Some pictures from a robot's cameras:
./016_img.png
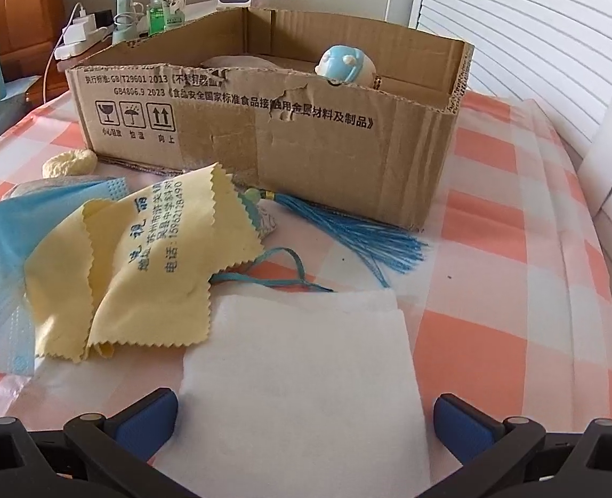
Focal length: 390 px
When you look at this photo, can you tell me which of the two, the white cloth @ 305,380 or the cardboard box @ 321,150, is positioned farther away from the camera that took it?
the cardboard box
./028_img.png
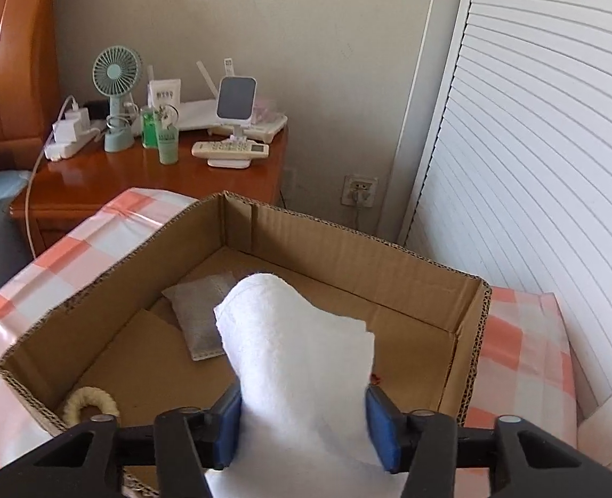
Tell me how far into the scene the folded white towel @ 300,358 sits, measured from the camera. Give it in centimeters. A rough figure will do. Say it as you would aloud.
thirteen centimetres
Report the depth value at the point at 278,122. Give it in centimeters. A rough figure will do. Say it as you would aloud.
eighty centimetres
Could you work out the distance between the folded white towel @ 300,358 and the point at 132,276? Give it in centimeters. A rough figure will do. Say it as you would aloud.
twenty centimetres
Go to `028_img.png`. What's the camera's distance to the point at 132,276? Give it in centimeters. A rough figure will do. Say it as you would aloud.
twenty-eight centimetres
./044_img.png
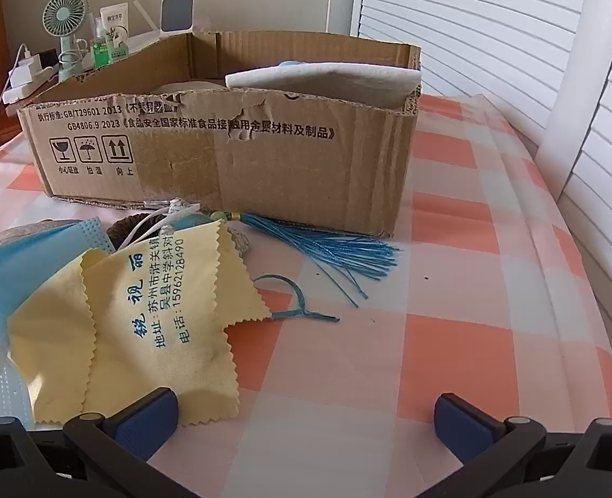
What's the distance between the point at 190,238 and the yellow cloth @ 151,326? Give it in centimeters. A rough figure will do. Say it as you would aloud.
four centimetres
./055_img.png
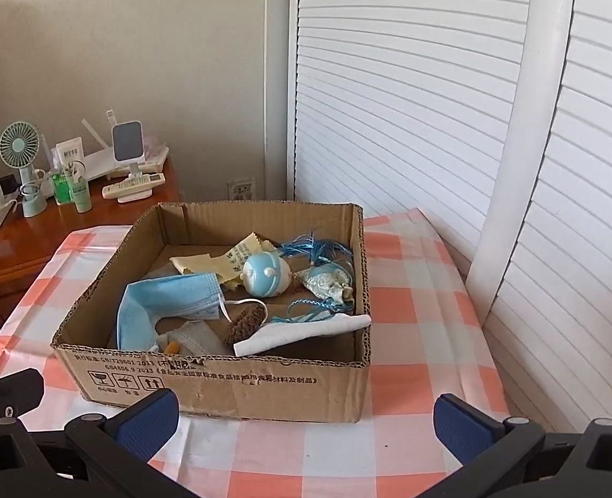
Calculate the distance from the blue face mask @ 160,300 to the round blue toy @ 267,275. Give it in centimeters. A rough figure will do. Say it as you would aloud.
eleven centimetres
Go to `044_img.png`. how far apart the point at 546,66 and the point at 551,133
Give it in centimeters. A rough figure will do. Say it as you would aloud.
ten centimetres
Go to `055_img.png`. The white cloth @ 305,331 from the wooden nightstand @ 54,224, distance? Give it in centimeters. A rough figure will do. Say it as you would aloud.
sixty-seven centimetres
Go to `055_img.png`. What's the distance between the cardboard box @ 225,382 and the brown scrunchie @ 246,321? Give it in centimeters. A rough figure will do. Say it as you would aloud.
nine centimetres
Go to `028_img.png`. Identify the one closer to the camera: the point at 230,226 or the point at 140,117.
the point at 230,226
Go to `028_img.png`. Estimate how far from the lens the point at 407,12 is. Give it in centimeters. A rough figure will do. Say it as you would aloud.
seventy-five centimetres
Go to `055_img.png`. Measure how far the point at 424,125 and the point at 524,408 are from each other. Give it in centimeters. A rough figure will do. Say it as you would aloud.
forty-one centimetres
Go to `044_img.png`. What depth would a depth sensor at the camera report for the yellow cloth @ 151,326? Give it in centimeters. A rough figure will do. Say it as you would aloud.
fifteen centimetres
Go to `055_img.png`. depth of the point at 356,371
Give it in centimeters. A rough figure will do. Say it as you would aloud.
twenty-six centimetres
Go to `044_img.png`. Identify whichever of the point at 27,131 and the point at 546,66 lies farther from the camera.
the point at 546,66
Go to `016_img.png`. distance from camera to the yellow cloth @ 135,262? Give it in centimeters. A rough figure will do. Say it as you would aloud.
sixteen centimetres
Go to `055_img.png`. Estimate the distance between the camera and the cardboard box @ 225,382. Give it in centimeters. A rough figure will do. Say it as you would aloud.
twenty-seven centimetres
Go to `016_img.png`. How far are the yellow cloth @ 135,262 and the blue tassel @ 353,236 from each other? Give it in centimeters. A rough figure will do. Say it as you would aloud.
twelve centimetres
